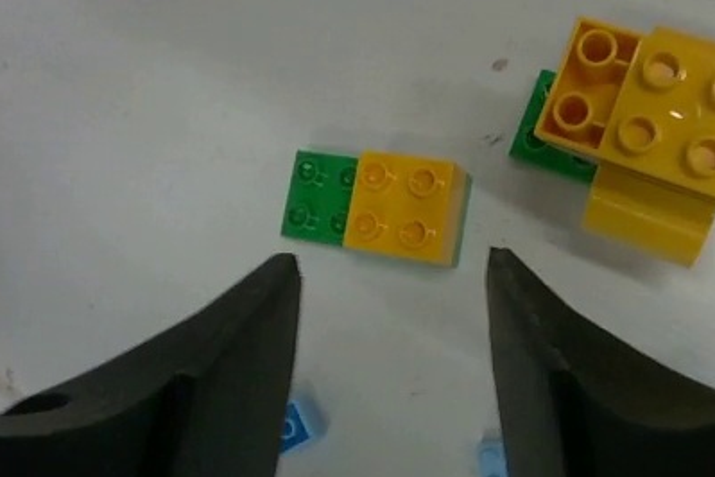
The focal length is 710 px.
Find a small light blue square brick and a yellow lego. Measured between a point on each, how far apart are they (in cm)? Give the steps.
Small light blue square brick: pixel (303, 425), depth ~ 23.3 cm
Yellow lego: pixel (407, 201), depth ~ 21.8 cm
Difference in the image plane ~ 8.2 cm
Depth difference = 23.3 - 21.8 = 1.5 cm
Distance = sqrt(difference in the image plane**2 + depth difference**2) = sqrt(8.2**2 + 1.5**2) = 8.3 cm
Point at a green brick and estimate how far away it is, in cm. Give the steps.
Location: (316, 210)
Edge pixels: (310, 241), (327, 155)
Size in the image = sqrt((327 - 310)**2 + (241 - 155)**2) = 88 px
Actual size ~ 3.1 cm
Distance = focal length * actual size / size in the image = 710 * 3.1 / 88 = 25.0 cm
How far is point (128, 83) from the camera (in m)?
0.289
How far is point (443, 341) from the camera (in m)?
0.236
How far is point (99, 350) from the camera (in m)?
0.271
